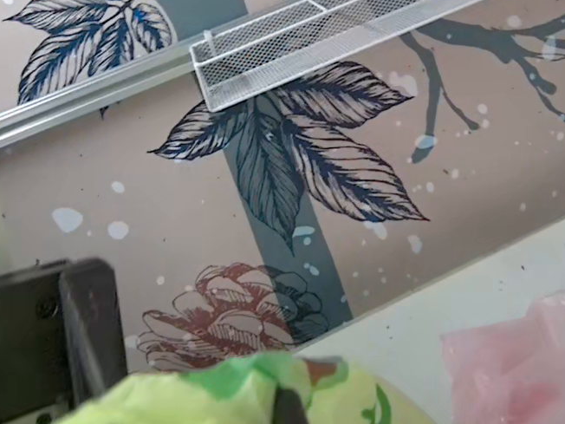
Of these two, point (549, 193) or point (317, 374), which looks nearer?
point (317, 374)

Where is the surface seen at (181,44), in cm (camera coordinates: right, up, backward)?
(-11.6, 18.1, -64.7)

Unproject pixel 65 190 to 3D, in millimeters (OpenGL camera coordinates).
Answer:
(-258, 27, -693)

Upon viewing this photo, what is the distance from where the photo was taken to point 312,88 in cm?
71.4

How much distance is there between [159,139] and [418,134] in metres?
0.336

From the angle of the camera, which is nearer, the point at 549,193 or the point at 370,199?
the point at 370,199

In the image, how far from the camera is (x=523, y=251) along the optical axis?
29.98 inches

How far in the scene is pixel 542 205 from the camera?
85.1 cm

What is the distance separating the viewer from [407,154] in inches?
30.59

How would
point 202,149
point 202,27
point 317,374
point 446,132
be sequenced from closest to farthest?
point 317,374 < point 202,27 < point 202,149 < point 446,132

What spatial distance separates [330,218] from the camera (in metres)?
0.784

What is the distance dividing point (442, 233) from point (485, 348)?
244 millimetres

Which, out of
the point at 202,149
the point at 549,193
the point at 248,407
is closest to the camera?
the point at 248,407

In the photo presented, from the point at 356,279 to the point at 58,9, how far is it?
0.499 metres

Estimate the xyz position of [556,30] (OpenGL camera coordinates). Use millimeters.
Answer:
(363, 226, -758)

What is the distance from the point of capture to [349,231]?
31.45 inches

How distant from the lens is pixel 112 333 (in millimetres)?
217

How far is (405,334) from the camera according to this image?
0.720 m

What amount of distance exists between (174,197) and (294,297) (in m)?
0.209

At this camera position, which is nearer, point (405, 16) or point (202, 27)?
point (405, 16)

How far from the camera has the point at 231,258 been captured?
2.539 feet

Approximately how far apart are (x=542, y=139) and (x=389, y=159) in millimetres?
221

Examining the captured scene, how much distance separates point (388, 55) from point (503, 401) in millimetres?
370
